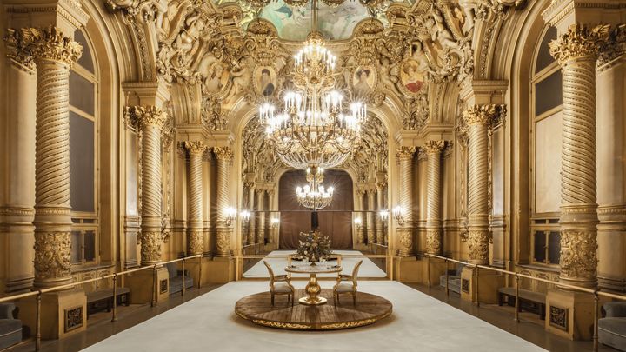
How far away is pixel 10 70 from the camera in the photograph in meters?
6.49

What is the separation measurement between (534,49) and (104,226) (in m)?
9.11

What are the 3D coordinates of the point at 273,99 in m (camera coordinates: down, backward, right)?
(-2.50, -15.05, -1.29)

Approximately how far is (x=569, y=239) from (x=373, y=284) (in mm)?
7472

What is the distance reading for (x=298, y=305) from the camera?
28.3ft

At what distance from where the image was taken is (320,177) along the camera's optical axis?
45.7ft

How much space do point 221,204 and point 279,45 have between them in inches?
207

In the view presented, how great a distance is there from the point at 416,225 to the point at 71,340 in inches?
415

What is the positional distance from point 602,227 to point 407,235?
25.8 ft

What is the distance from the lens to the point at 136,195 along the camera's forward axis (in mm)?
9961

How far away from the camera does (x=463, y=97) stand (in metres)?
10.2

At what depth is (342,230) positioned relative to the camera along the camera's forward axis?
34.4 meters

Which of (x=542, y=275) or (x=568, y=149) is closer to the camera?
(x=568, y=149)

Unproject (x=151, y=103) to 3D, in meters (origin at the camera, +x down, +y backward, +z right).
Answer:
(-1.52, -9.67, -3.39)

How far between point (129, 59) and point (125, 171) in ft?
7.63

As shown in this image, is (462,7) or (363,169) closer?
(462,7)

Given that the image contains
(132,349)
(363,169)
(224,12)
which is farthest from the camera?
(363,169)

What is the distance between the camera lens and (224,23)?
1226 cm

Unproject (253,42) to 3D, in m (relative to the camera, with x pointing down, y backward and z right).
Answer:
(-3.98, -13.66, -1.77)

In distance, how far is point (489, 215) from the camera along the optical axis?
9922 millimetres

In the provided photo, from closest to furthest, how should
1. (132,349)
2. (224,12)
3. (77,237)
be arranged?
1. (132,349)
2. (77,237)
3. (224,12)

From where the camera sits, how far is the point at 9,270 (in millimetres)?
6324

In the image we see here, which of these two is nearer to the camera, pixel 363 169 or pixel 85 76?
pixel 85 76
